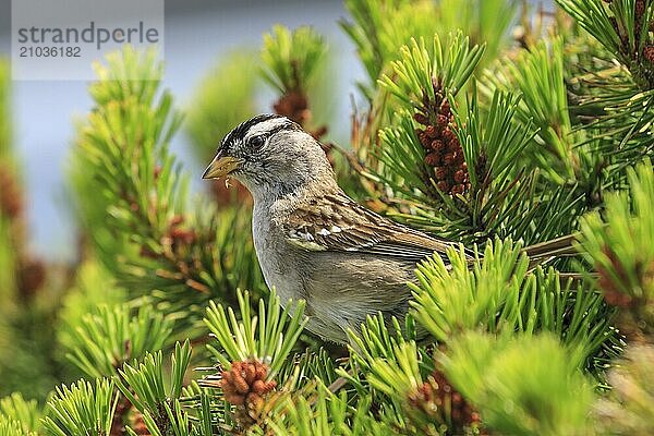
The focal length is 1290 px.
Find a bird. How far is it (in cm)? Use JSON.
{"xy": [324, 231], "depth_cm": 55.7}
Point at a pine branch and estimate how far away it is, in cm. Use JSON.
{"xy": [152, 202], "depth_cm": 55.3}
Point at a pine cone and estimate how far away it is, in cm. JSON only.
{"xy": [441, 147], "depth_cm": 45.4}
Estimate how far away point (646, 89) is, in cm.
44.6
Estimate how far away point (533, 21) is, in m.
0.580
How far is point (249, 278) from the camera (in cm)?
54.7
